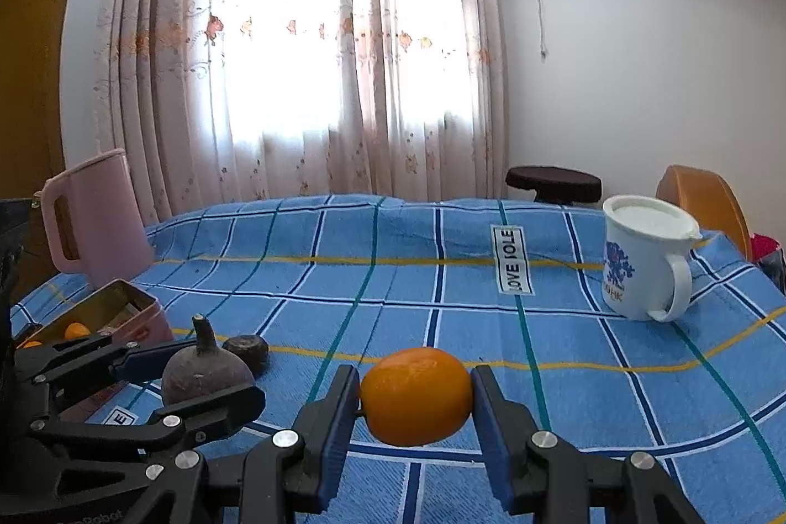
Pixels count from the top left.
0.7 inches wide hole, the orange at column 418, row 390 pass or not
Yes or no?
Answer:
No
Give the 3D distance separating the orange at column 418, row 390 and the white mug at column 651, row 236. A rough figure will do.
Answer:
9 inches
